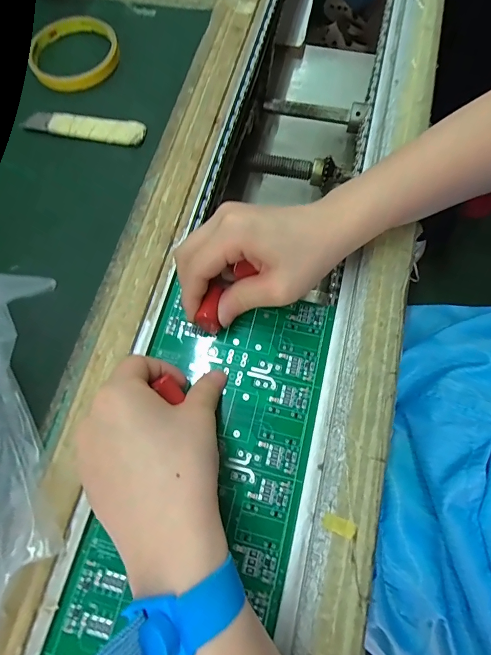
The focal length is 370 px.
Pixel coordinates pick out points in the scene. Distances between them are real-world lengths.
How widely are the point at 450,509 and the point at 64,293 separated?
43.1 centimetres

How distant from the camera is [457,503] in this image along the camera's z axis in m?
0.301

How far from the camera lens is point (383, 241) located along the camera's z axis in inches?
11.18

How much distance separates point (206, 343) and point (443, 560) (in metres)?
0.288

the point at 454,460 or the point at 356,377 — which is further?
the point at 454,460

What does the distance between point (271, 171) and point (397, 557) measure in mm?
401

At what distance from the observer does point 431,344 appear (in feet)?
1.313

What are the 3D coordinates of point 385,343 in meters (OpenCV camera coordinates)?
(0.097, 0.011, 0.259)

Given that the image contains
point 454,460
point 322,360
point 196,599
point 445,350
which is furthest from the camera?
point 445,350

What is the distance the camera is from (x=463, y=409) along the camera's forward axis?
34.6cm

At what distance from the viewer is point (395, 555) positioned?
1.092 feet

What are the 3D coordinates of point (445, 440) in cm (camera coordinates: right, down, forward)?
(17.5, 9.9, 32.7)

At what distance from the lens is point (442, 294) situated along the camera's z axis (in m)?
1.197

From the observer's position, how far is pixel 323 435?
9.64 inches

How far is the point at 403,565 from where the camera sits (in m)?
0.327

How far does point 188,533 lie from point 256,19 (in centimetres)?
45.0

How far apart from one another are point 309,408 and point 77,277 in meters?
0.312

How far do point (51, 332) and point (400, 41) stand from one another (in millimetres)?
464

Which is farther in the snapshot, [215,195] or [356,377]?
[215,195]

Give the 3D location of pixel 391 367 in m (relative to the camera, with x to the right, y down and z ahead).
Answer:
(0.099, 0.027, 0.254)

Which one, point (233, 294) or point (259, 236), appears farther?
point (233, 294)

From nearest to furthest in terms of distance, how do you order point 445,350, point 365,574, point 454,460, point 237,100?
point 365,574, point 454,460, point 237,100, point 445,350

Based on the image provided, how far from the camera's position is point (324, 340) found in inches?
10.73
